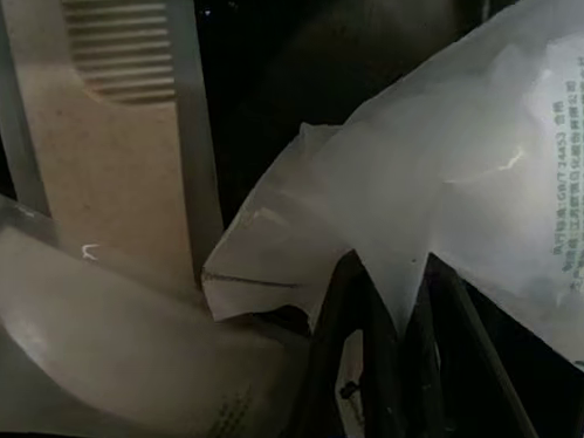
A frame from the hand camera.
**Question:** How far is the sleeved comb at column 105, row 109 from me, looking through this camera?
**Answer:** 0.15 m

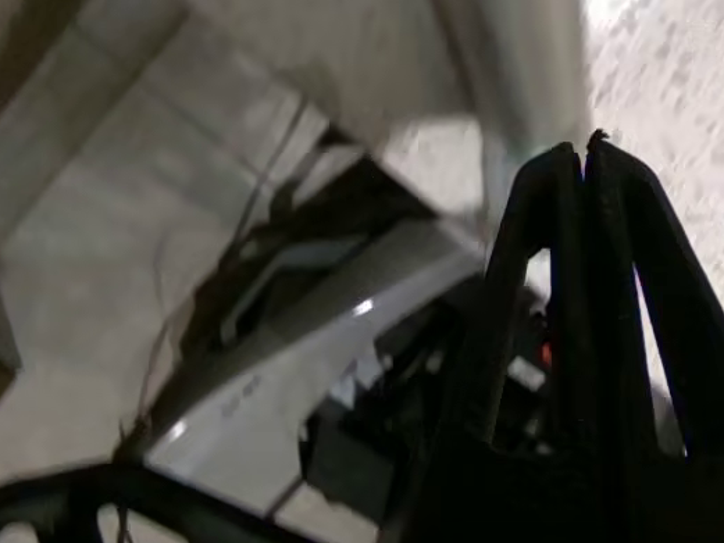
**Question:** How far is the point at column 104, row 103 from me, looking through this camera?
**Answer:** 1.14 m

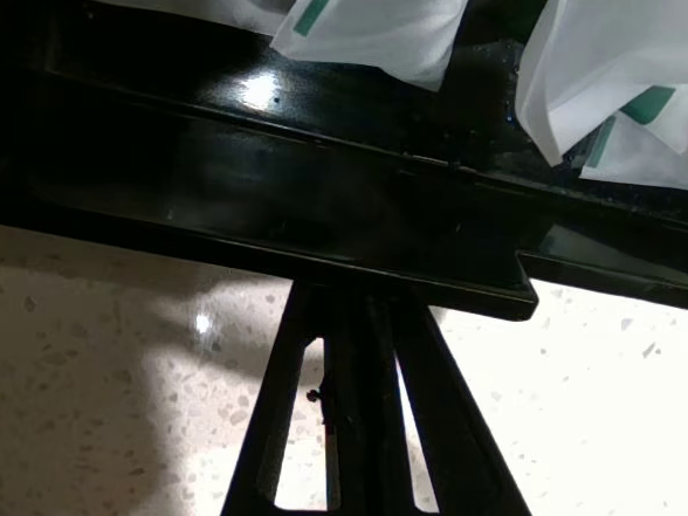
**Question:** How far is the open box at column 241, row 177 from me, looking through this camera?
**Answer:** 0.12 m

